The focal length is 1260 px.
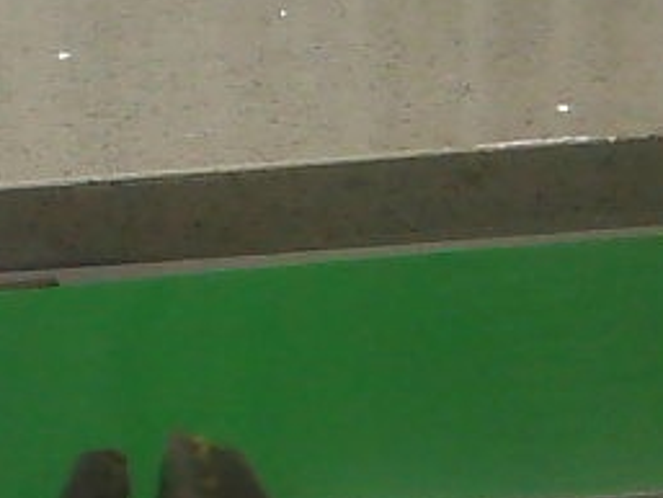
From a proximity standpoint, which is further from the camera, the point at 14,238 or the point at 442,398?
the point at 14,238

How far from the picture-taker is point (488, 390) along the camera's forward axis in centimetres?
43.5

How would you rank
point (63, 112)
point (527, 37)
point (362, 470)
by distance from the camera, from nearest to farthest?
point (362, 470) < point (63, 112) < point (527, 37)

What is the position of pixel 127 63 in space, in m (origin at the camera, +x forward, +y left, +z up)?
(0.653, 0.106, 0.097)

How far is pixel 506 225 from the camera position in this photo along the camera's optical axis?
1.855 ft

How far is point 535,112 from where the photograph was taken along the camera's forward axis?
0.575 metres

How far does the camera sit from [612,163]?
557 mm

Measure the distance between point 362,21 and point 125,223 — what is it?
8.36 inches

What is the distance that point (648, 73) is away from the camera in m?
0.608

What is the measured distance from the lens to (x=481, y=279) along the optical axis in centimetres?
49.6

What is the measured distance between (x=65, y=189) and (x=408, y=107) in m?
0.162

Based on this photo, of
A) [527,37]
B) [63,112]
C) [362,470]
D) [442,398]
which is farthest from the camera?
[527,37]

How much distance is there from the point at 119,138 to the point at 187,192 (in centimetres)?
5.2

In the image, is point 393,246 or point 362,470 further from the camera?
point 393,246

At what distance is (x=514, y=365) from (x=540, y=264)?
0.222ft

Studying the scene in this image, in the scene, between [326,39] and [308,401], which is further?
[326,39]

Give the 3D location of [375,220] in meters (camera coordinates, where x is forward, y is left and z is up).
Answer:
(0.558, -0.019, 0.012)

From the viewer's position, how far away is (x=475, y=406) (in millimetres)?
428

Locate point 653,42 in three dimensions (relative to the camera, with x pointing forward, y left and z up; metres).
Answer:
(0.644, -0.155, 0.100)

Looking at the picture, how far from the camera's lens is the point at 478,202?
1.832ft

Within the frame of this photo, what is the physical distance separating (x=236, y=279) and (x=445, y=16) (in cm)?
25.6

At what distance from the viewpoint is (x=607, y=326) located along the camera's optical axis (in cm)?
46.7

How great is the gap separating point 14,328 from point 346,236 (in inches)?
6.22
